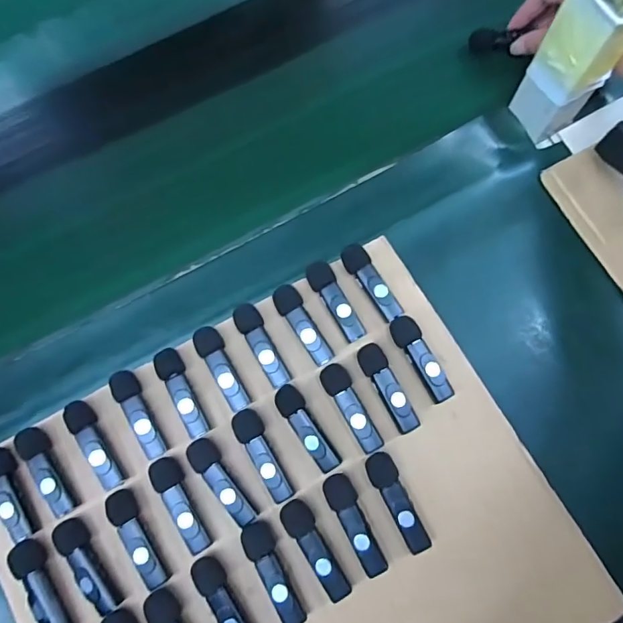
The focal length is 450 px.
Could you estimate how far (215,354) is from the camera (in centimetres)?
32.0

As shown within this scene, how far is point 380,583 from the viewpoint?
29.1cm

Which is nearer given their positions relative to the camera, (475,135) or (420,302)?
(420,302)

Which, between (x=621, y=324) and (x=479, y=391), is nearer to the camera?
(x=479, y=391)

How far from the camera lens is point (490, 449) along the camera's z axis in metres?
0.314

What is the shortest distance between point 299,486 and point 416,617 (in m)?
0.108

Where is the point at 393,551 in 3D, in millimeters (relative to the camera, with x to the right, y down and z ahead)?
(54, 158, 297)

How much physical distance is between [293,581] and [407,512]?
88mm

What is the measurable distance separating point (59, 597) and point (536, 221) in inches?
17.68

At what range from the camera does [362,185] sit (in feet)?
1.303

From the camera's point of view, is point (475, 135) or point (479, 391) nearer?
point (479, 391)

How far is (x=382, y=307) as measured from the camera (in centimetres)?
32.7

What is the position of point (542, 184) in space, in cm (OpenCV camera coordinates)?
(19.7, -10.8, 38.3)

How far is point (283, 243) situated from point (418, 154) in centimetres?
14.2

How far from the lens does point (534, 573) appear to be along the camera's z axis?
0.289 m

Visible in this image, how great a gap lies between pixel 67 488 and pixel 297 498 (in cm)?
15.6

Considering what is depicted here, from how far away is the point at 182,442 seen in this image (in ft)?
1.053

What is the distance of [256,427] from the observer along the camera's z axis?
0.313m

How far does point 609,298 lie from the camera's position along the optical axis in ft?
1.190

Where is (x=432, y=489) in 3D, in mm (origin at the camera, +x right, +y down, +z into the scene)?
(82, 121, 306)

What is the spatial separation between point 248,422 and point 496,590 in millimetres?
192
